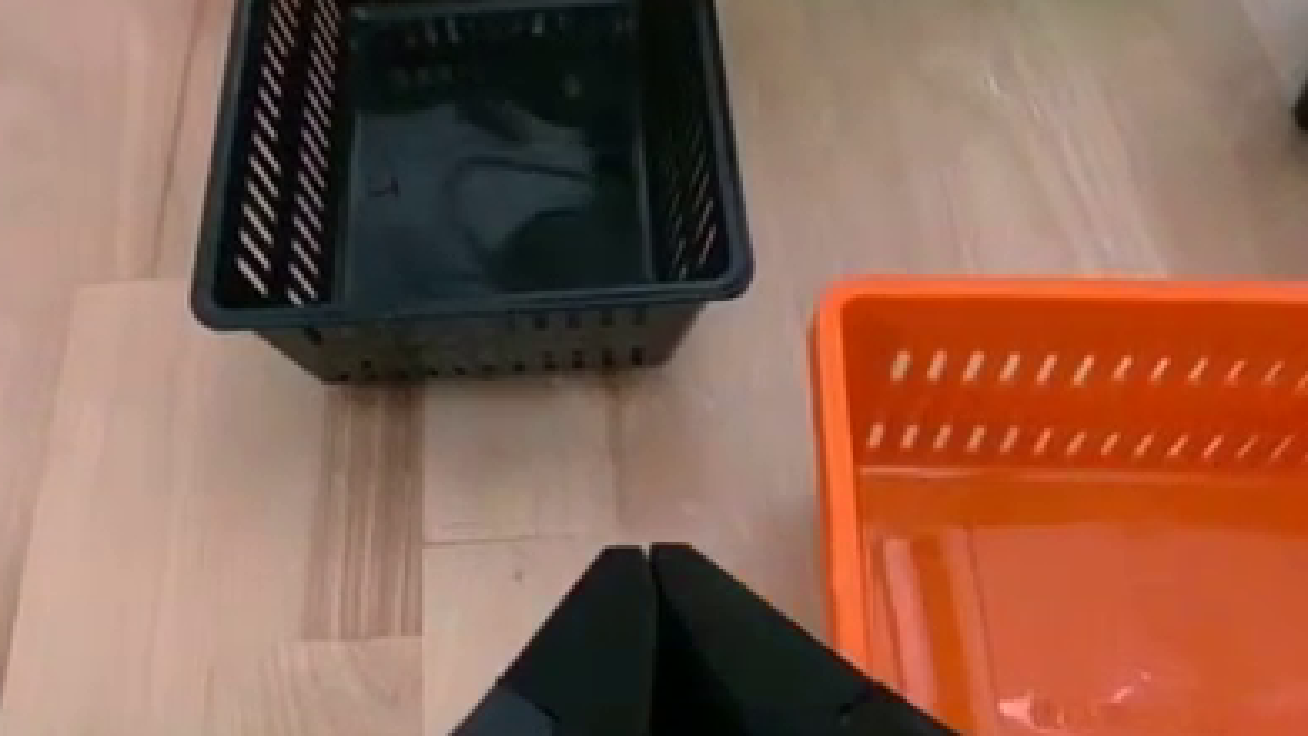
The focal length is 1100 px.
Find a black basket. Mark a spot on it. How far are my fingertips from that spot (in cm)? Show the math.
Where the fingertips would meet: at (638, 589), depth ≈ 10.9 cm
Black basket: at (476, 222), depth ≈ 28.1 cm
Ahead = object depth − fingertip depth = 28.1 − 10.9 = 17.2 cm
Right of the fingertips ≈ -2.5 cm
Down from the fingertips ≈ -6.5 cm
Distance = √(ahead² + right² + down²) = √(17.2² + (-2.5)² + (-6.5)²) = 18.6 cm
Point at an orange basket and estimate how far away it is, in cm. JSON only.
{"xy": [1212, 526], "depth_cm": 23.0}
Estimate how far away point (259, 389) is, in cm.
26.6
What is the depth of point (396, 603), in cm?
23.8
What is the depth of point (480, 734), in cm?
6.8
